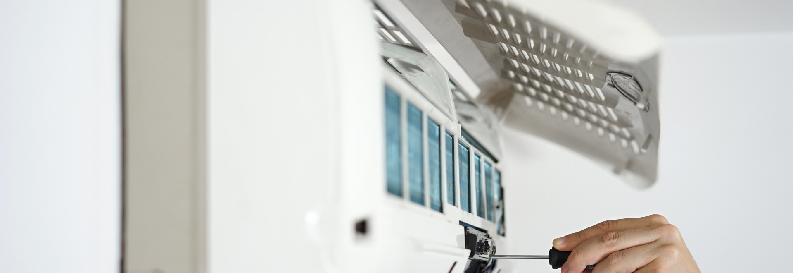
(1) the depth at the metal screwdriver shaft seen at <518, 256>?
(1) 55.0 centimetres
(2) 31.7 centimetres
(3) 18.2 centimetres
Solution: 1
